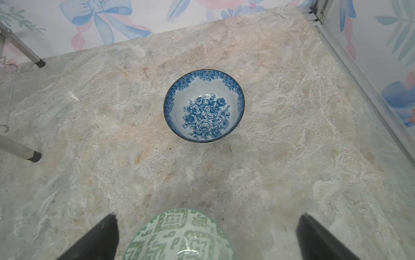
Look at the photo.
Operator: Which is closer to the camera if you compare the grey-green bowl @ (180, 250) and the floral bowl @ (203, 105)?
A. the floral bowl
B. the grey-green bowl
Robot: B
Operator: How far away does pixel (407, 148) sit from the point where this was shot?
A. 54.7 centimetres
B. 15.0 centimetres
C. 7.9 centimetres
D. 28.6 centimetres
Robot: D
Operator: Estimate the distance that separates the grey-green bowl @ (180, 250) and the floral bowl @ (203, 105).
A. 19.5 centimetres
B. 9.6 centimetres
Robot: A
Operator: What's the 3D distance pixel (243, 194) to pixel (237, 5)?
A. 38.8 centimetres
B. 81.7 centimetres
Robot: A
